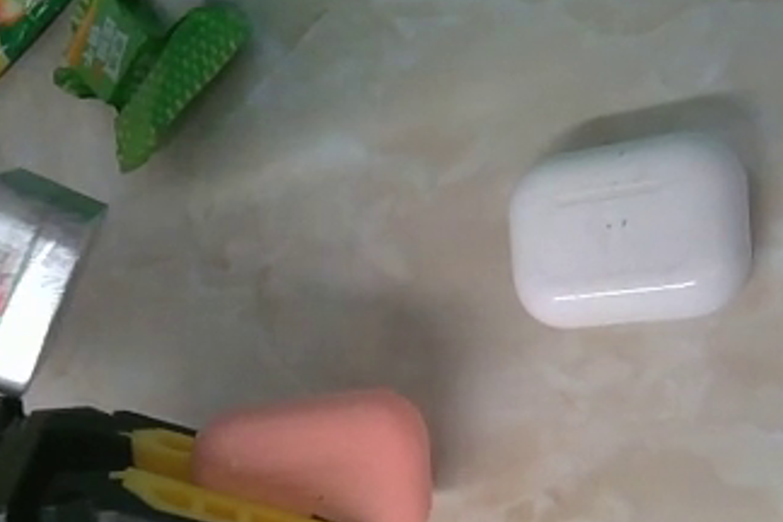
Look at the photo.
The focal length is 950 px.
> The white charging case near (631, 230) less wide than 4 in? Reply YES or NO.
YES
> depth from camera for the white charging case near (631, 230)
225 mm, roughly.
